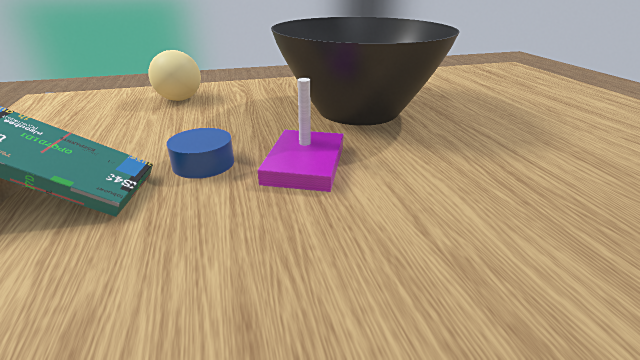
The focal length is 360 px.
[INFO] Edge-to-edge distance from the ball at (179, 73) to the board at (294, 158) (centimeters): 18.5 cm
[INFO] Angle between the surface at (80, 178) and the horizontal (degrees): 25°
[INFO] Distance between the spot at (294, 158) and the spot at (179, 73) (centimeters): 24.7 cm
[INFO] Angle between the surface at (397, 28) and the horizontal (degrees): 69°
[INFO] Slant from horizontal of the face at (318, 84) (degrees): 60°
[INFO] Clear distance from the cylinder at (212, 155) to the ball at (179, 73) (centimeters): 15.2 cm
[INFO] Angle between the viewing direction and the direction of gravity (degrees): 60°
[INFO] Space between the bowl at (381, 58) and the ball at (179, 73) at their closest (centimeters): 12.7 cm
